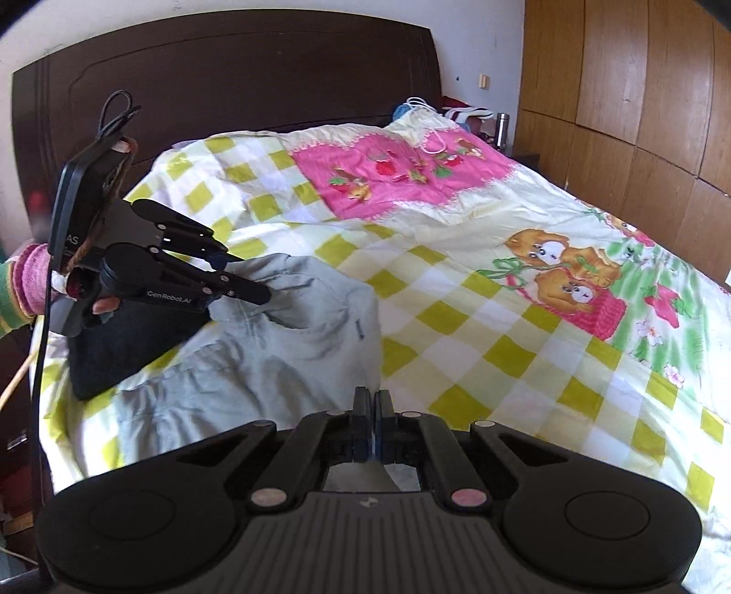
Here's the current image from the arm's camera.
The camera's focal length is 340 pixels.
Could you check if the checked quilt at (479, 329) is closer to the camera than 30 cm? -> no
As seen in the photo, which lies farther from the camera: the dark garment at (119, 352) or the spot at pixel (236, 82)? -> the spot at pixel (236, 82)
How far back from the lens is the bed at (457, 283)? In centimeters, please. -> 52 cm
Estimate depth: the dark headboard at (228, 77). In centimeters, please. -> 73 cm
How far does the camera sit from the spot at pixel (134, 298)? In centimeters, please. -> 18 cm
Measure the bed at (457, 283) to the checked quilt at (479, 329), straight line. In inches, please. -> 4 in
